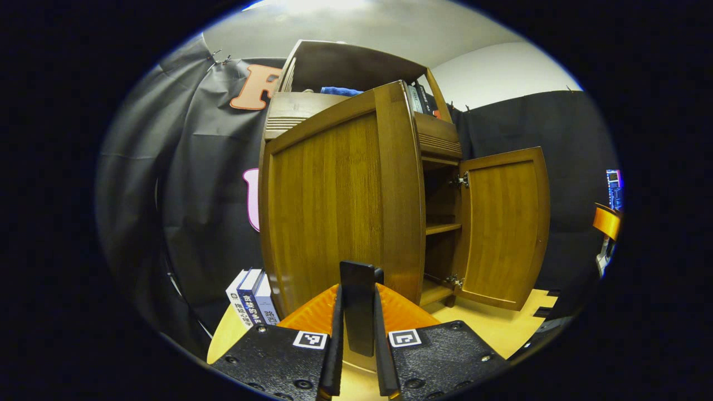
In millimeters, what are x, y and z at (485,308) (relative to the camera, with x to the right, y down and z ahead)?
(476, 437, 407)

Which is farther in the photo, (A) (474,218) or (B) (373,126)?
(A) (474,218)

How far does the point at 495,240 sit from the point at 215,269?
36.92 inches

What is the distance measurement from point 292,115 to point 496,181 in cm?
52.9

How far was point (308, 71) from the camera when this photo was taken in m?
0.538

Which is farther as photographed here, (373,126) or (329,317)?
(373,126)

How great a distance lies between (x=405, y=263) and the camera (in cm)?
13.8

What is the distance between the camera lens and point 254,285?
1.032 ft

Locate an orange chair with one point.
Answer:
(607, 221)

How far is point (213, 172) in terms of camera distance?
47.7 centimetres

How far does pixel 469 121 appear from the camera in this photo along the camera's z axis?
101.0 cm

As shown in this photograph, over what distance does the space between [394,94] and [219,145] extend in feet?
2.133

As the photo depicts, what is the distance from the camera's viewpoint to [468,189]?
0.455 metres

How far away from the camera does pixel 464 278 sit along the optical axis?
1.503 feet

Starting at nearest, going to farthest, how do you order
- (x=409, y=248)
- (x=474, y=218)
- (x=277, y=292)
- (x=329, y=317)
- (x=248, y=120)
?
1. (x=329, y=317)
2. (x=409, y=248)
3. (x=277, y=292)
4. (x=474, y=218)
5. (x=248, y=120)

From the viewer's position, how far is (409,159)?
0.137 meters

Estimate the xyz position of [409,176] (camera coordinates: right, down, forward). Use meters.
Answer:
(0.043, -0.025, 0.138)

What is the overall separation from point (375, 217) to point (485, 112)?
1.317 meters
